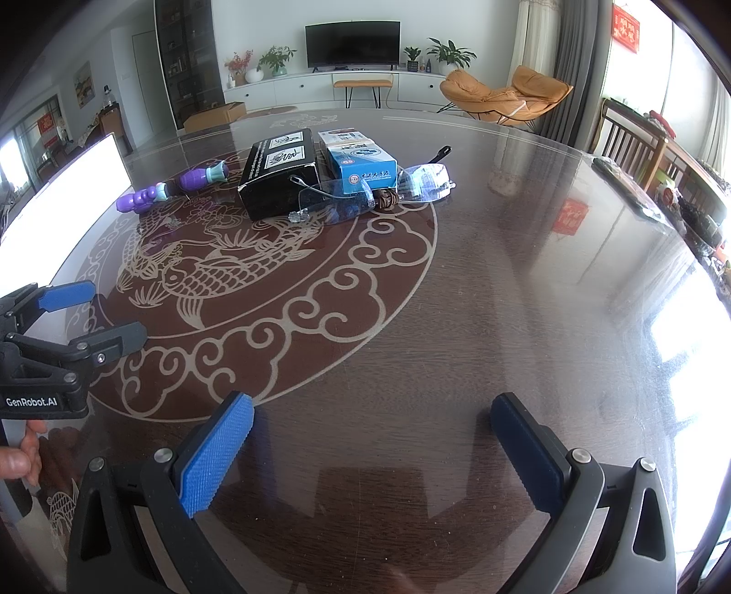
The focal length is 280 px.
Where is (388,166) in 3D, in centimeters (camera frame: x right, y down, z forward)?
(1.4, -10.5, 18.2)

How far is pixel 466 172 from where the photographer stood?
0.255 meters

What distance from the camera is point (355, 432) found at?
111 millimetres

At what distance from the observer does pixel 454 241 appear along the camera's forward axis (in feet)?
0.601

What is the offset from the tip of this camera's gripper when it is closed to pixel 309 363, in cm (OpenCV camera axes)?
(-2.9, -1.3, 0.1)

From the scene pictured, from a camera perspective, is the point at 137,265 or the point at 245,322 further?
the point at 137,265

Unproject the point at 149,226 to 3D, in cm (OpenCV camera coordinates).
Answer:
(-22.5, -8.9, 21.4)

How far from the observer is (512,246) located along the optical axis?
7.22 inches

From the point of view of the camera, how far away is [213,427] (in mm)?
82

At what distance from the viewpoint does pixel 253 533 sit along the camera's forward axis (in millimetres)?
82

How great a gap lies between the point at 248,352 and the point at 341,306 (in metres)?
0.055

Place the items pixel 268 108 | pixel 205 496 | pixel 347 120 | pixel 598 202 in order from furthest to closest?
pixel 268 108, pixel 347 120, pixel 598 202, pixel 205 496

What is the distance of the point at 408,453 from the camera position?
106 millimetres

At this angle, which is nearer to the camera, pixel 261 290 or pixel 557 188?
pixel 261 290

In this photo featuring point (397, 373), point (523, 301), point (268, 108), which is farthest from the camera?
point (268, 108)

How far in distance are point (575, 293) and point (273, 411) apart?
198 millimetres

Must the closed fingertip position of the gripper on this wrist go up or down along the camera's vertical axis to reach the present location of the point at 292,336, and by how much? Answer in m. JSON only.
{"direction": "up", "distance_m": 0.025}

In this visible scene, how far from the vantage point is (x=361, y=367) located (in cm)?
12.9

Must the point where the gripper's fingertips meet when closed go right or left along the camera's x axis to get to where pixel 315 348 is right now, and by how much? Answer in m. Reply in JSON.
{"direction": "left", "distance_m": 0.027}

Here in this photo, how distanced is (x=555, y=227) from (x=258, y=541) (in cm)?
29.6

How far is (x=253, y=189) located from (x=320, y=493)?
0.192 meters

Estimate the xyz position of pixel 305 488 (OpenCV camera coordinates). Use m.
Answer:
(-0.026, 0.071, 0.096)

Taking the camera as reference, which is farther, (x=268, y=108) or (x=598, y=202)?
(x=268, y=108)

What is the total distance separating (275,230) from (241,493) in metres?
0.169

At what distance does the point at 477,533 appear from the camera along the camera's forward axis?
8.3 centimetres

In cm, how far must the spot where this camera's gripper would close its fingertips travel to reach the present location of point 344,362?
1.9

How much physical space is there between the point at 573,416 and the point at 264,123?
1.850ft
